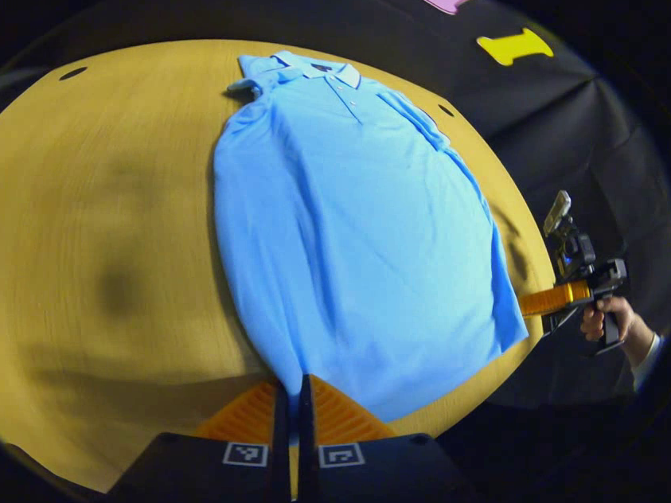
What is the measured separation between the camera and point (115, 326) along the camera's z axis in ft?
0.299

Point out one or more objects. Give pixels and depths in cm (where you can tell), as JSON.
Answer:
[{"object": "wooden table", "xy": [67, 251]}, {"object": "black booth wall", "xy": [584, 131]}, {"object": "light blue polo shirt", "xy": [345, 235], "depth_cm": 18.4}]

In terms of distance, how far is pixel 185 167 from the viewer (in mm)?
151

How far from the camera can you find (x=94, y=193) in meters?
0.110

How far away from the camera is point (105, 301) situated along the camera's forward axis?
9.3 cm

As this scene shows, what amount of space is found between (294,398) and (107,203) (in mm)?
176

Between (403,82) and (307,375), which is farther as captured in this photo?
(403,82)

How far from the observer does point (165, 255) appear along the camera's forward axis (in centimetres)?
12.2

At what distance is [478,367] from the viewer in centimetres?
19.7

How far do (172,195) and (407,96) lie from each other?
524mm

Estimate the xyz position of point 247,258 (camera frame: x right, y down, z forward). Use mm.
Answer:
(-50, 4, 139)

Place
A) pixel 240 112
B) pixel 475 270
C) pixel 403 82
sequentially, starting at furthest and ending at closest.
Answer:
pixel 403 82, pixel 475 270, pixel 240 112

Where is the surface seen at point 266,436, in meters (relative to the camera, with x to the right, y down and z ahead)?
(-0.022, 0.075, 0.067)

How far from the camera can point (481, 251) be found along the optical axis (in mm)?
276

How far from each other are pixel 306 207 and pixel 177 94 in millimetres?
205

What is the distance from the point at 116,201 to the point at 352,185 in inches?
7.18

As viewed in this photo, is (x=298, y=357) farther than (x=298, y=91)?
No

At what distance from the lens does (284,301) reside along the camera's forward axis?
0.142 m
